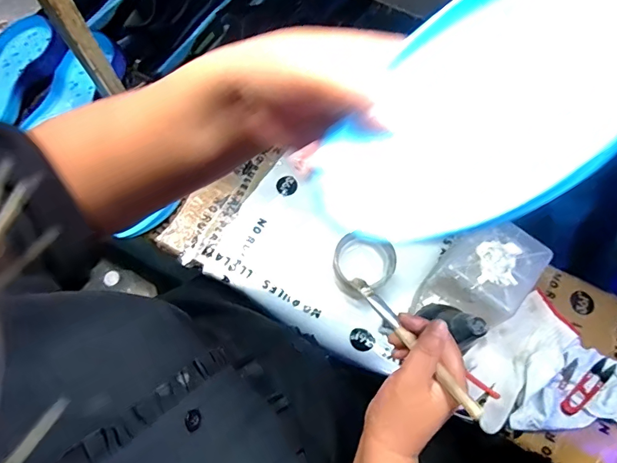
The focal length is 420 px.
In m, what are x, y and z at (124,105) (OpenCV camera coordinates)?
(-0.128, -0.088, 0.295)

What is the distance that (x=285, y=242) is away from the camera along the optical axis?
611mm

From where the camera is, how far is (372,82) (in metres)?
0.214

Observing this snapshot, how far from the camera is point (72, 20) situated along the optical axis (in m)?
0.492

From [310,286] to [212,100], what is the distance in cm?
37.0

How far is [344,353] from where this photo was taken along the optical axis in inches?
22.44

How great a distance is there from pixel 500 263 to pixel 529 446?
24.8 cm

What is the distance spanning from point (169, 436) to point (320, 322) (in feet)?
1.118

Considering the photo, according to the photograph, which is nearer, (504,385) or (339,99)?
(339,99)

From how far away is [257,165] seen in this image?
2.206 ft

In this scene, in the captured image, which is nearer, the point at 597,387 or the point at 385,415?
the point at 385,415

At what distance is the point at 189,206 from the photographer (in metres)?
0.641

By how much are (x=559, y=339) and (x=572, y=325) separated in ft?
0.094

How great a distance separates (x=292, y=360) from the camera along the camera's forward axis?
416mm

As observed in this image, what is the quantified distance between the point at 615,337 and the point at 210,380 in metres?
0.572

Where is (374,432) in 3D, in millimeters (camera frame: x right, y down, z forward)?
(55, 165, 342)

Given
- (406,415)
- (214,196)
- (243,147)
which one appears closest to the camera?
(243,147)

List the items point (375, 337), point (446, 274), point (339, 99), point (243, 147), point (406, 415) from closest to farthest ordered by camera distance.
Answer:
point (339, 99)
point (243, 147)
point (406, 415)
point (446, 274)
point (375, 337)

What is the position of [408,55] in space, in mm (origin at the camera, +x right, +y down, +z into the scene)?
(50, -87, 207)

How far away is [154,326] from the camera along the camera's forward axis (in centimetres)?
30.1

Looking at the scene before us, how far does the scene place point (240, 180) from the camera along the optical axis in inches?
26.03

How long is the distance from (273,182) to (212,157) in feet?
1.212

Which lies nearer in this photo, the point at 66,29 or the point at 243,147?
the point at 243,147
